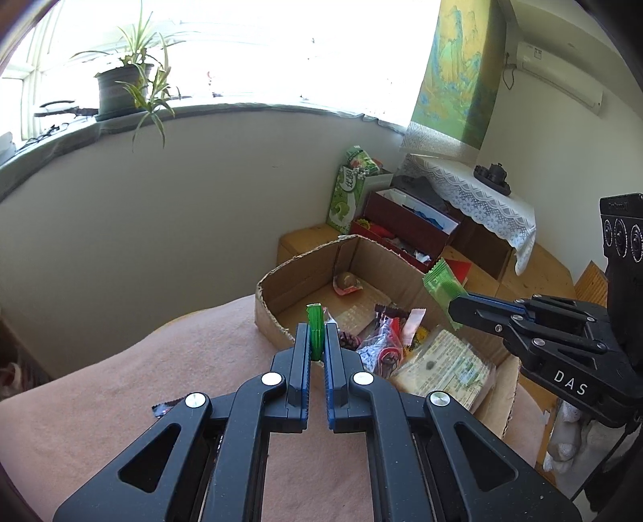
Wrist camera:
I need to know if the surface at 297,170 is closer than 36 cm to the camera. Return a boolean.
false
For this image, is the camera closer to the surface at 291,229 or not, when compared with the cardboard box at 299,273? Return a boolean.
false
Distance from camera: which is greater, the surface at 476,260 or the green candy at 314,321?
the surface at 476,260
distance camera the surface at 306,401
around 7.2 cm
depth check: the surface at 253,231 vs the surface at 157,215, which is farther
the surface at 253,231
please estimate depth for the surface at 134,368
around 18.1 cm
